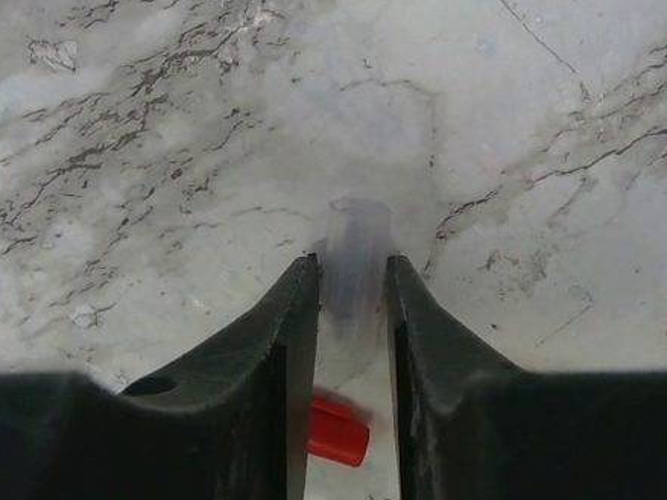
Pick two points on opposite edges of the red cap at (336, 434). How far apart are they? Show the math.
True span ≈ 1.4 cm
Edge pixels: (329, 458), (345, 406)
Apparent span = √((345 - 329)² + (458 - 406)²) = 54 px
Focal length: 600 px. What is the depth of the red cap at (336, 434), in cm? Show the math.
Depth = focal length · true span / apparent span = 600 · 1.4 / 54 = 15.6 cm
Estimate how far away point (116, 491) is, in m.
0.040
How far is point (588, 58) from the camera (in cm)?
13.5
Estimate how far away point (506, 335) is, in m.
0.156
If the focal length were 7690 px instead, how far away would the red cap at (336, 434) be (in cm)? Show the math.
Depth = focal length · true span / apparent span = 7690 · 1.4 / 54 = 199.4 cm
